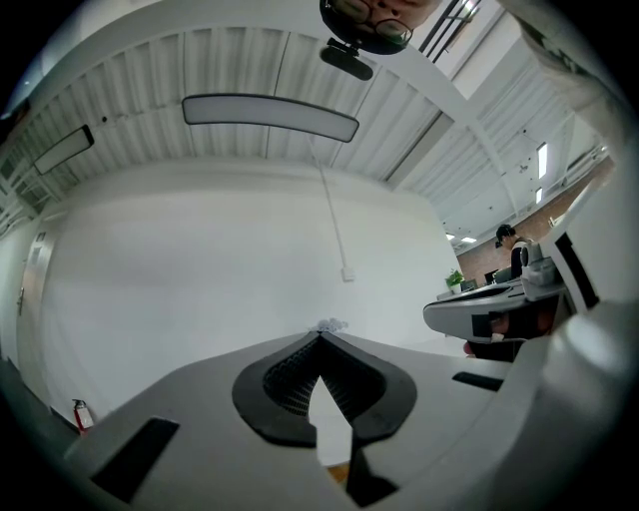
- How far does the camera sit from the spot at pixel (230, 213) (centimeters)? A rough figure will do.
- Roughly 99 centimeters from the viewpoint.
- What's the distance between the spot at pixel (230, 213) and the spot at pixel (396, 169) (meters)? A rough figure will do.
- approx 1.99 meters
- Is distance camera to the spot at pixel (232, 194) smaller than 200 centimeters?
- yes
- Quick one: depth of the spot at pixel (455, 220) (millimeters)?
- 3202 millimeters or so.
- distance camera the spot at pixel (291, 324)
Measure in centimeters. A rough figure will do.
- It's 81 centimeters away.
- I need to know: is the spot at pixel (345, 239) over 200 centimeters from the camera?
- no
